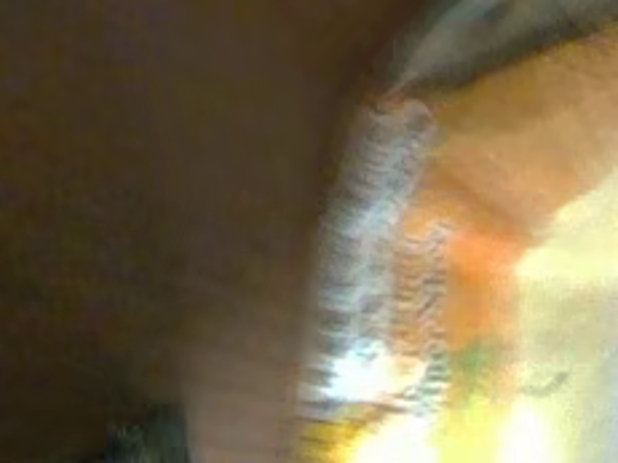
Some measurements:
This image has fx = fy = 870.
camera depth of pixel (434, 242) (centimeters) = 10.1
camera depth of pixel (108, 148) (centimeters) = 9.6
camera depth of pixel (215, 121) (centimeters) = 10.2
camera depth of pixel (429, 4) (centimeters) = 11.4
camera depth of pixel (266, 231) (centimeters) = 10.9
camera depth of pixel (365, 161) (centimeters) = 10.5
